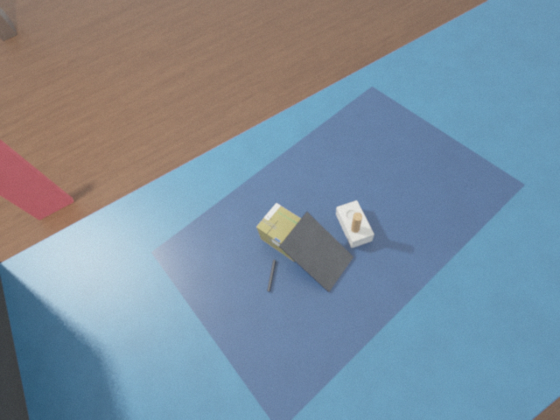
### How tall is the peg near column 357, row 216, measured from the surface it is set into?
5 cm

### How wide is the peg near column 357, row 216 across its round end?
2 cm

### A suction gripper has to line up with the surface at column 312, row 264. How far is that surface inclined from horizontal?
34 deg

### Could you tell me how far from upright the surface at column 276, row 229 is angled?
90 deg

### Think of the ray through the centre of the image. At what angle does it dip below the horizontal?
61 deg

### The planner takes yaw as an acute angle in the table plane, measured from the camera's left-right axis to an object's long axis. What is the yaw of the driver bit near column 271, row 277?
80 deg

